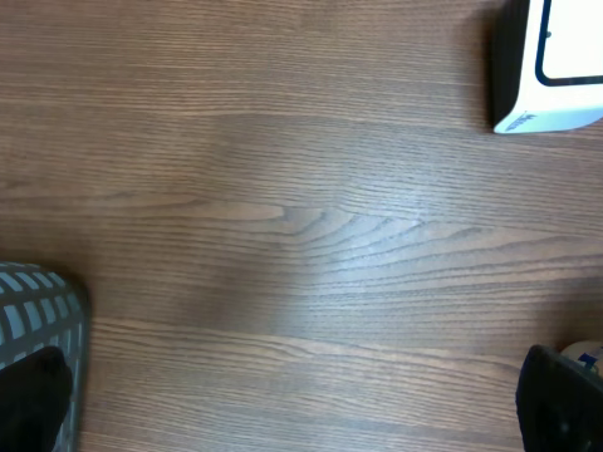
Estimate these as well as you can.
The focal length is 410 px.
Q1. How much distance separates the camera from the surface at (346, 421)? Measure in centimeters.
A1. 38.7 cm.

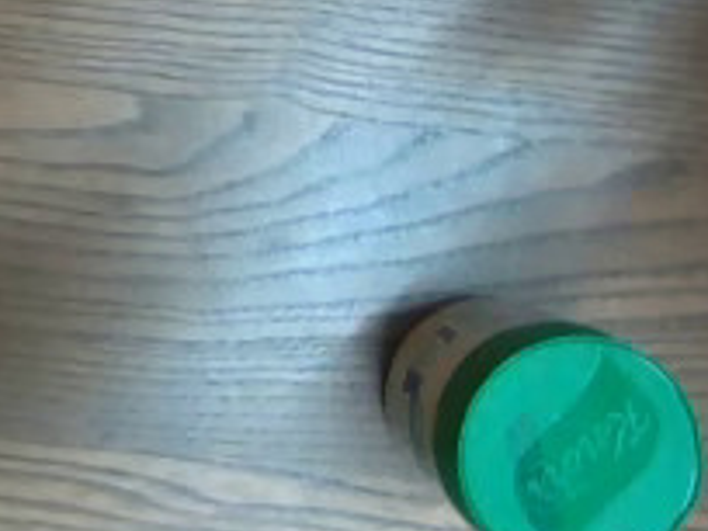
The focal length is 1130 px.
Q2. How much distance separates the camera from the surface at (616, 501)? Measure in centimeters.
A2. 32.9 cm.

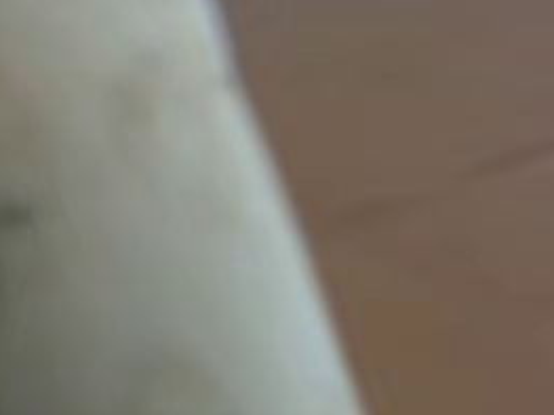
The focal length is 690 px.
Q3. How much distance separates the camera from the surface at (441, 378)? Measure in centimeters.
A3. 35.9 cm.

